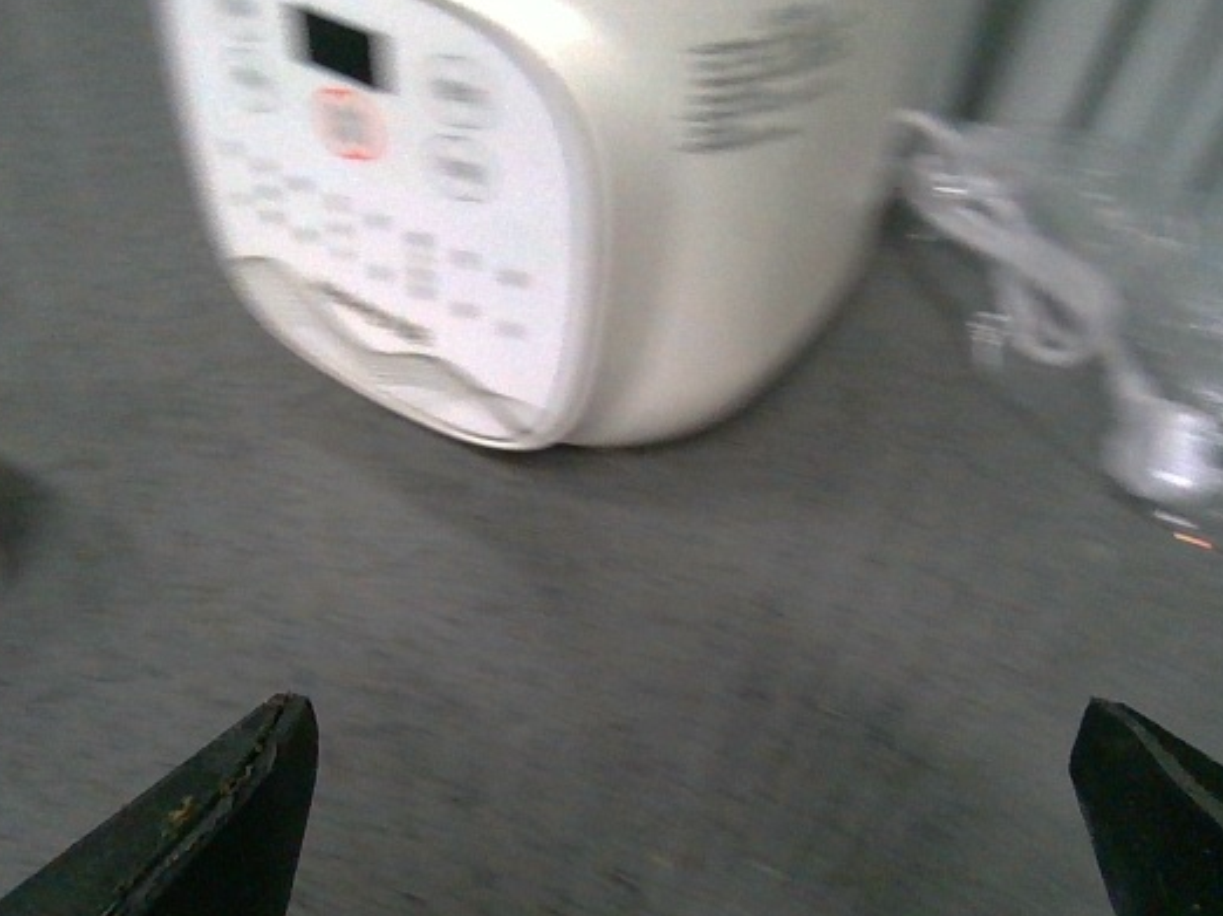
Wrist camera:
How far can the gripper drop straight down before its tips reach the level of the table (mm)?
141
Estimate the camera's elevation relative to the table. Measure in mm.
229
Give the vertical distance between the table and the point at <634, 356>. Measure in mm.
65
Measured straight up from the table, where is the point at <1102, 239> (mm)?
41
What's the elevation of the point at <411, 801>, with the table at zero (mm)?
0
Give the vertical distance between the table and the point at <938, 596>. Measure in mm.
0
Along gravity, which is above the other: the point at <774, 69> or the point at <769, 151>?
point at <774, 69>
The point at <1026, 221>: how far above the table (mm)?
34
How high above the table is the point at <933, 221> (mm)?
20
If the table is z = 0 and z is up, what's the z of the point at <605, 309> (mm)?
85
